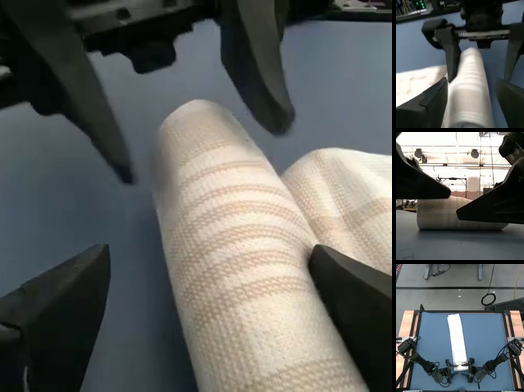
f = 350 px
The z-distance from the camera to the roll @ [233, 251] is 0.098 m.
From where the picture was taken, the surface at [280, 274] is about 0.093 m away.
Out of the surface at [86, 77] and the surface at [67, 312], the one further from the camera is the surface at [86, 77].
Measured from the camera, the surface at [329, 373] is 0.077 m away.
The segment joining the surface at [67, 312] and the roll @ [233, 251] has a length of 0.046 m.
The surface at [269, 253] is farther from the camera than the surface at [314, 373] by 0.021 m.
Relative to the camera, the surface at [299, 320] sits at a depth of 0.084 m.
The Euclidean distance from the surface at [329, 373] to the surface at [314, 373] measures 0.003 m.
